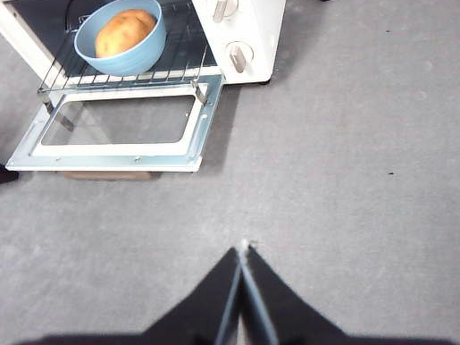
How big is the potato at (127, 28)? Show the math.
Actual span ≈ 8.2 cm
Opposite edges: (95, 50), (149, 14)
Span in the image = sqrt((149 - 95)^2 + (50 - 14)^2) = 65 px
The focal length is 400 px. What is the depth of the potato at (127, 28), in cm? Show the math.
Depth = focal length * actual span / span in the image = 400 * 8.2 / 65 = 50.5 cm
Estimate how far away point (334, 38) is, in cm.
60.1
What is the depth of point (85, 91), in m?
0.613
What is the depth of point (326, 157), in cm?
49.3
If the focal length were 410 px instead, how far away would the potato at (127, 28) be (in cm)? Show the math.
Depth = focal length * actual span / span in the image = 410 * 8.2 / 65 = 51.7 cm
